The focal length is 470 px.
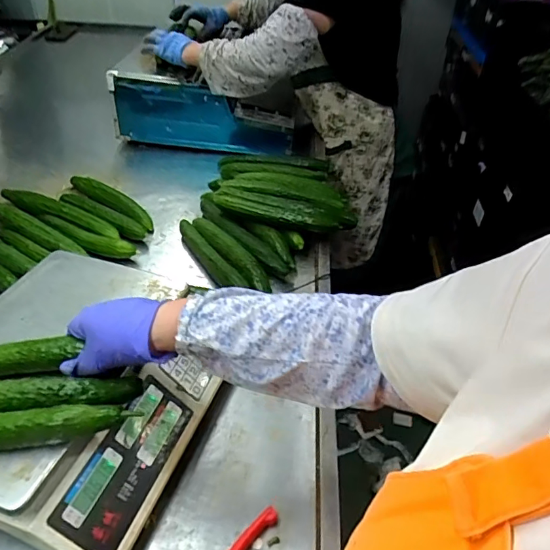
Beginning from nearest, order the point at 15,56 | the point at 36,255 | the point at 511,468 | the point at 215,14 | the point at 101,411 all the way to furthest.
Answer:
the point at 511,468
the point at 101,411
the point at 36,255
the point at 215,14
the point at 15,56

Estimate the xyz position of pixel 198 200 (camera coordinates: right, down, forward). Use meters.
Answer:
(-0.160, -0.155, 0.984)

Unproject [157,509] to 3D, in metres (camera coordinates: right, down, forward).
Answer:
(-0.134, 0.267, 0.535)

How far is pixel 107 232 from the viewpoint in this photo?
0.868 meters

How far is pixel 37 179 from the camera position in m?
1.002

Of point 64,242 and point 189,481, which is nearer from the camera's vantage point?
point 189,481

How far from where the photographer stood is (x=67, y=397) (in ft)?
1.523

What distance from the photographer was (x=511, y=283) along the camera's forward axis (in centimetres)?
28.5

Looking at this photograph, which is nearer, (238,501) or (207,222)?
(238,501)

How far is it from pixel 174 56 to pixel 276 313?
34.23 inches

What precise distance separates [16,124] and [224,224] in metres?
1.378

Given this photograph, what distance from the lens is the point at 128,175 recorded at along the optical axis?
1082 mm

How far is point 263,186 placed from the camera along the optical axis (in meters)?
0.923

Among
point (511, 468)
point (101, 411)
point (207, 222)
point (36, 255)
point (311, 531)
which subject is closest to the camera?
point (511, 468)

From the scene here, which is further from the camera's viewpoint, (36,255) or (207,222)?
(207,222)

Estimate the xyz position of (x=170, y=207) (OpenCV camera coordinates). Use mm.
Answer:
(-218, -142, 983)

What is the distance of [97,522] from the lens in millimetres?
465

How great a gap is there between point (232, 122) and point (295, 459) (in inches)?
30.73

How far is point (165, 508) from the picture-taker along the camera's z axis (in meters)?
0.536

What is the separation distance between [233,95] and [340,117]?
0.254m

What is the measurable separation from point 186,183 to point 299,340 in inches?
27.90

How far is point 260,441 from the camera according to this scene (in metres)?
0.596

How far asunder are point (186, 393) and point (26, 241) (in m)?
0.466
